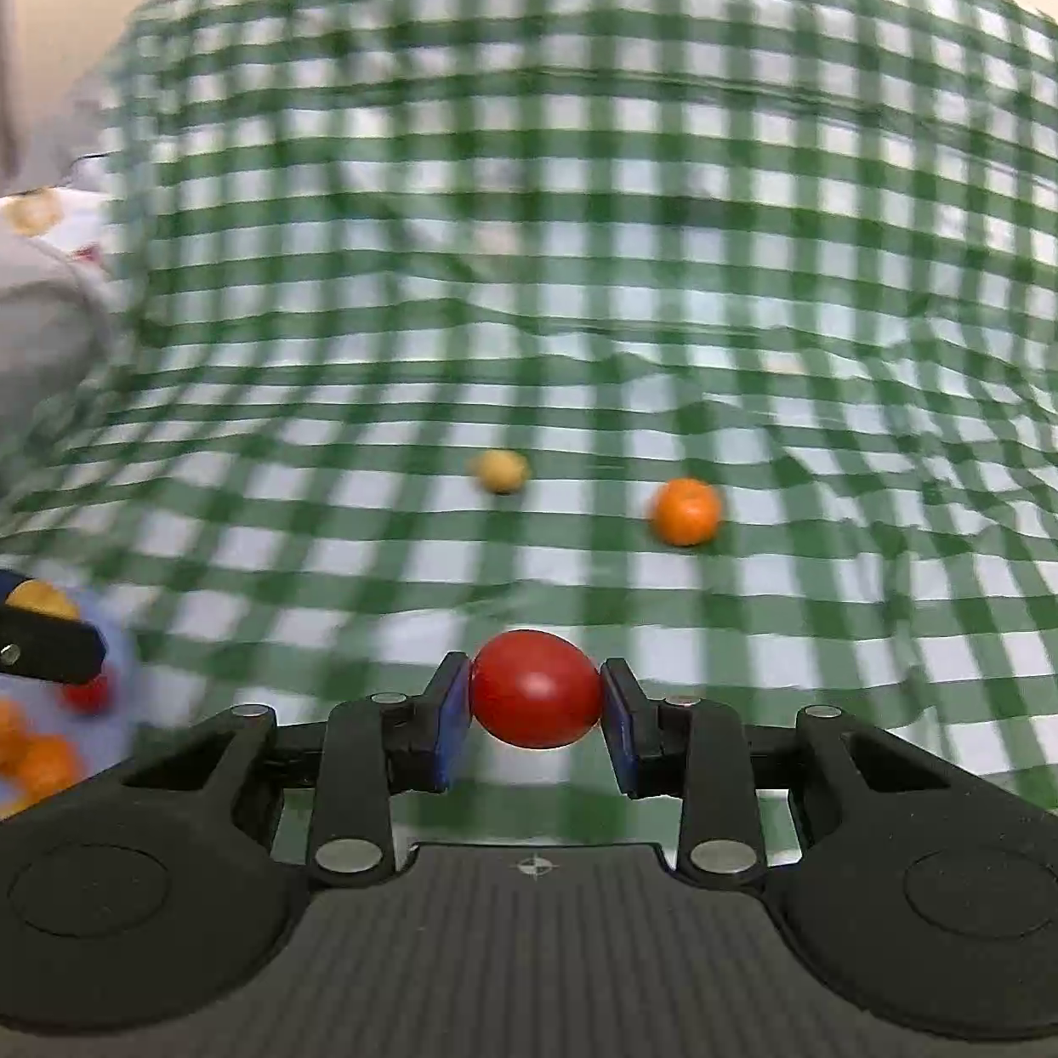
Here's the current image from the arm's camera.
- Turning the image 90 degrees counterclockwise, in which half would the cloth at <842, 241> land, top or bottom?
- top
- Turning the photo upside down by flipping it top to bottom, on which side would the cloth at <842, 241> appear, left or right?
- right
